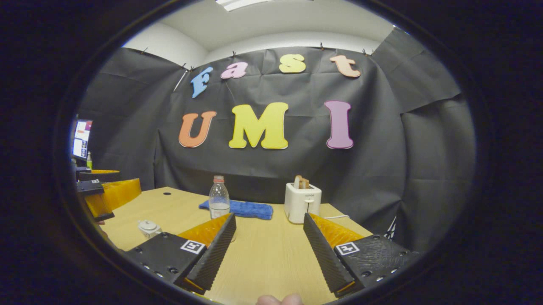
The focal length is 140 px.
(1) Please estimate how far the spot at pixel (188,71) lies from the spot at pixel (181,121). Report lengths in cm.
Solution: 96.8 centimetres
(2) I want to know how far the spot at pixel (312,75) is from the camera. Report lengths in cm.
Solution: 73.9 centimetres
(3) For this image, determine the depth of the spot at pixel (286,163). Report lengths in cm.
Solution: 67.8 centimetres
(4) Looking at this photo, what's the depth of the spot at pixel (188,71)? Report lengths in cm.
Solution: 116.2 centimetres
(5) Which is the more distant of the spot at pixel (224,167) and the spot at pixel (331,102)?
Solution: The spot at pixel (224,167)
